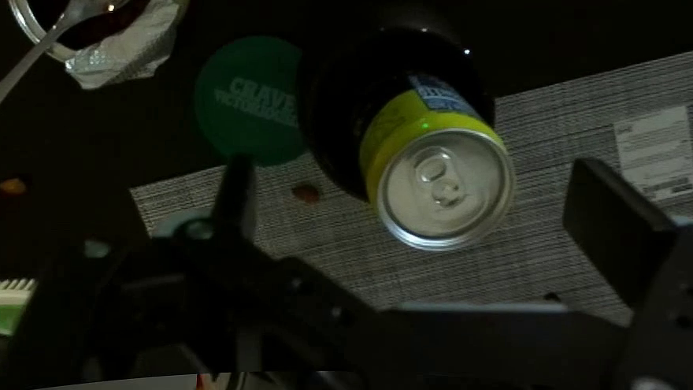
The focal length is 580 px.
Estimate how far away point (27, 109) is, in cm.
39.8
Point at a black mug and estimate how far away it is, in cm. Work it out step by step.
Position in the image: (335, 102)
Endpoints: (304, 136), (464, 44)
Apparent span = sqrt((464 - 304)^2 + (136 - 44)^2) = 185 px
Physical span ≈ 8.6 cm
Depth = focal length * physical span / apparent span = 580 * 8.6 / 185 = 27.0 cm
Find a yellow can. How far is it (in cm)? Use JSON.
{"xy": [445, 188], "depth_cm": 23.0}
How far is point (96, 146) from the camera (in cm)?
40.2
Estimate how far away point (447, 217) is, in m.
0.23
